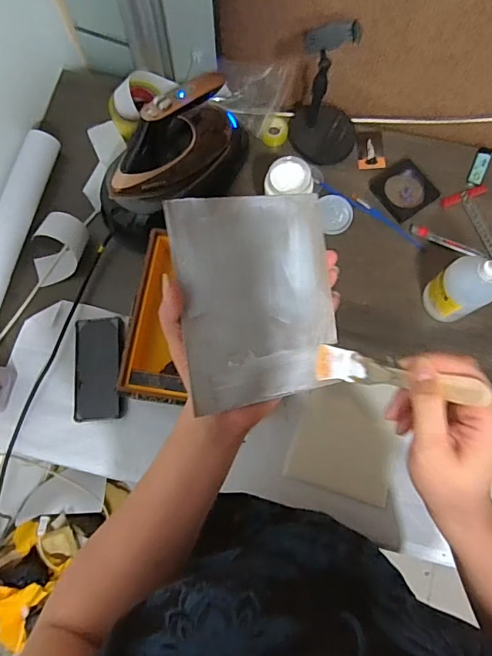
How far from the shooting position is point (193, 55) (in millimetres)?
791

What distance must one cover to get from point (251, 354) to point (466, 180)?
66.7cm

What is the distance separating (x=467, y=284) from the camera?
659 millimetres

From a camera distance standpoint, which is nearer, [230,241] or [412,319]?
[230,241]

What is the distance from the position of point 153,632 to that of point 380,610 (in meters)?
0.141

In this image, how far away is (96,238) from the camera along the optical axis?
803 mm

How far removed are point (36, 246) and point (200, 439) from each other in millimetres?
598

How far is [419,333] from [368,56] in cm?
47.6

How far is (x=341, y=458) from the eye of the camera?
2.439ft

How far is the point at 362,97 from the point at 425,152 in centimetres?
15.6

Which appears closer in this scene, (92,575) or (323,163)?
(92,575)

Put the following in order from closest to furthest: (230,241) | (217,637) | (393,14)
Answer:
(217,637) → (230,241) → (393,14)

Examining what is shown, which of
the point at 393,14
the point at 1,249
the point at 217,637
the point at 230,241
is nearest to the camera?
the point at 217,637

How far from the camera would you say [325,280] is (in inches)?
15.61

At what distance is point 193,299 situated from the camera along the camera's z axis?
1.151 ft

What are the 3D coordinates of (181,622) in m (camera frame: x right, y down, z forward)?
(-0.037, 0.168, 0.276)

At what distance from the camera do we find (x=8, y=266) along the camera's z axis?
2.652 feet

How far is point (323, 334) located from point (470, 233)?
54.9 cm

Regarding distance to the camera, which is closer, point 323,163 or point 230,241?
point 230,241

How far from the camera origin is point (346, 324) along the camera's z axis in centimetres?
78.8

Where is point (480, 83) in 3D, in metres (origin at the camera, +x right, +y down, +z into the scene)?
(0.389, -0.405, 0.740)

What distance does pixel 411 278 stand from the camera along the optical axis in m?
0.796

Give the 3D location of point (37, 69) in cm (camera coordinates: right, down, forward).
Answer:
(-38.5, -47.9, 83.8)
